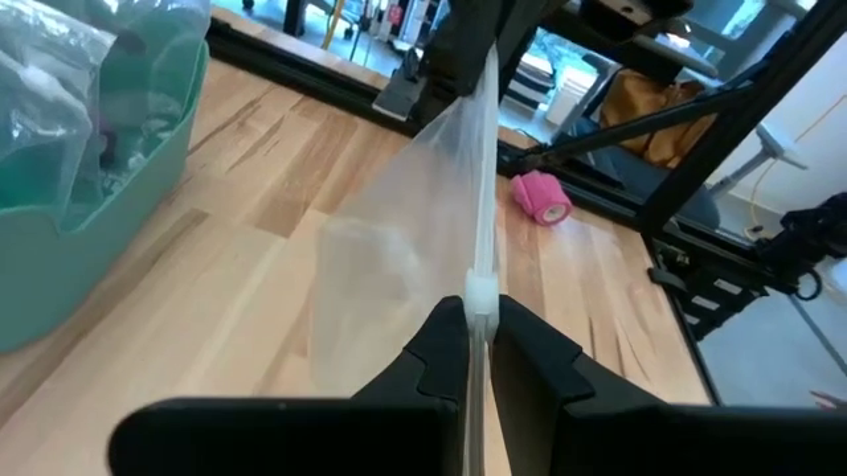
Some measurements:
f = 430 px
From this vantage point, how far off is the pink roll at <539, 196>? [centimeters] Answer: 56.1 centimeters
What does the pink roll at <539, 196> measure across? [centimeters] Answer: 5.8 centimeters
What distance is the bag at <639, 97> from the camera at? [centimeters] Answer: 151.0 centimeters
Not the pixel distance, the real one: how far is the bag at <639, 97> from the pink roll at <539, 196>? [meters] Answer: 1.216 meters
